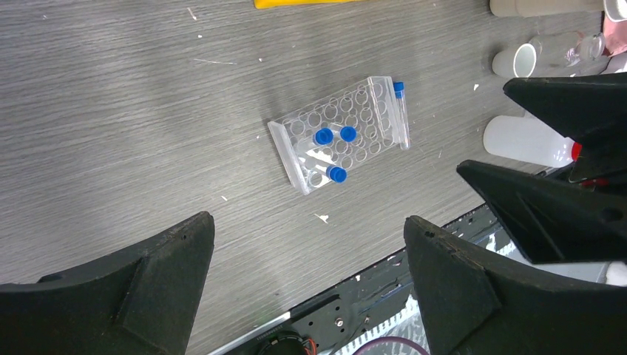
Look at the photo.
In image terms, the vertical direction the tiny white cup must move to reach the small blue-capped vial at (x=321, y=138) is down.
Taking the tiny white cup as reference, the small blue-capped vial appears on the left side in the photo.
Relative to the white squeeze bottle, the small blue-capped vial is on the left in the image.
Looking at the image, the tiny white cup is positioned relative to the white squeeze bottle in this vertical direction: up.
Relative to the white squeeze bottle, the small blue-capped vial in camera depth is closer.
the depth move for the tiny white cup to reach the small blue-capped vial, relative to the camera, is closer
